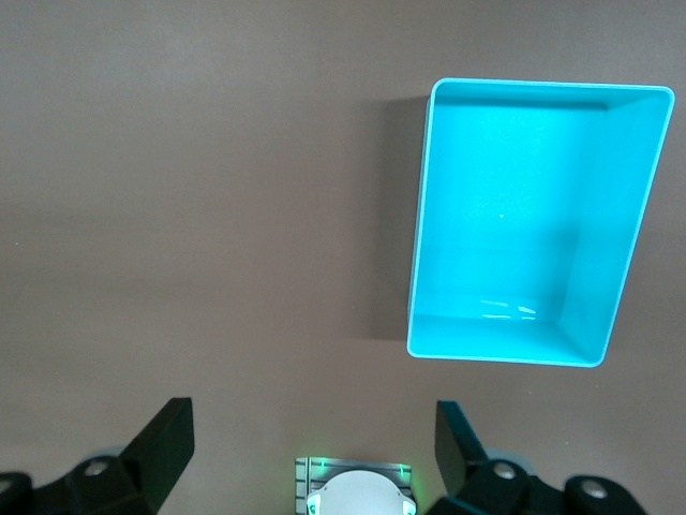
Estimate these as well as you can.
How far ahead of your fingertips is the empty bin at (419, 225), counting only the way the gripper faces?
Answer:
approximately 31.5 centimetres
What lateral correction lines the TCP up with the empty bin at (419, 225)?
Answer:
right 9.8 centimetres
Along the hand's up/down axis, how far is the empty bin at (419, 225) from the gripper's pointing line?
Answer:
up 6.1 centimetres
